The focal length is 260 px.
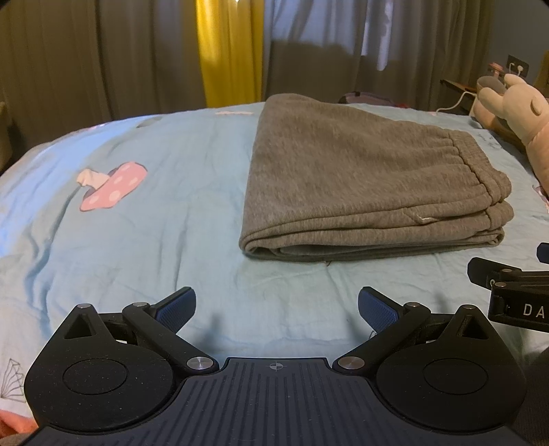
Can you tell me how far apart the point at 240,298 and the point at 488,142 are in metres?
0.659

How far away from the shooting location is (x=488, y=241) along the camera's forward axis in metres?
0.244

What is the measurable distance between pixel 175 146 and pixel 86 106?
1007mm

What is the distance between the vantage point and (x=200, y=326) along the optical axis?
0.189 m

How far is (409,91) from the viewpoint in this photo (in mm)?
1123

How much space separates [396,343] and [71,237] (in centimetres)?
33.8

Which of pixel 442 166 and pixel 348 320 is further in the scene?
pixel 442 166

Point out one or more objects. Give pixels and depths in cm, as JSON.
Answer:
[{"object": "light blue bedsheet", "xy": [154, 233], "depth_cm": 24.7}]

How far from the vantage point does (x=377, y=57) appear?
1.014 meters

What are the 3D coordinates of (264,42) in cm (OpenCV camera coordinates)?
(-5.4, -82.7, 91.5)

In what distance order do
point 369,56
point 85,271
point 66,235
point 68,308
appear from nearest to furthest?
point 68,308 < point 85,271 < point 66,235 < point 369,56

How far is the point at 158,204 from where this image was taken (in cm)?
27.6

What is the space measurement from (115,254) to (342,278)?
0.227 metres

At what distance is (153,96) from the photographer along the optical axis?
95.2 cm

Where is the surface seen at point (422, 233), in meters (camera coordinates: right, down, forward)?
(0.134, 0.004, 0.210)

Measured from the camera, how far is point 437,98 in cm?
113.5

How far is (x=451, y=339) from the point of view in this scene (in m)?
0.062

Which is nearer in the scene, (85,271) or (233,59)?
(85,271)
